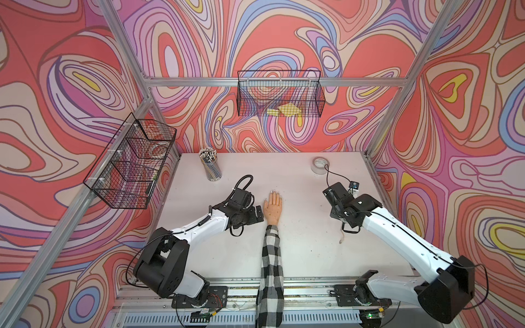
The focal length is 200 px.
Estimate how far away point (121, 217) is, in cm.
79.3
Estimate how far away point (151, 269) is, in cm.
44.3
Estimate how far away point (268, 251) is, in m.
0.81
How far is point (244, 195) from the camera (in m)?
0.70
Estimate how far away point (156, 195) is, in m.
1.04
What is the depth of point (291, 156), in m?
1.26
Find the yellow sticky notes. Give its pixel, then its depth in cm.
(289, 110), 93.1 cm
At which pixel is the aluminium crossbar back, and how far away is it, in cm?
(148, 81), 89.5 cm
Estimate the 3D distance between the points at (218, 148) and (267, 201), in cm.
47.4
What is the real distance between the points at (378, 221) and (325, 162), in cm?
67.2
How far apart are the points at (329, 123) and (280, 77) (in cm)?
39.1
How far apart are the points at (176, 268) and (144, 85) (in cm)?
83.3
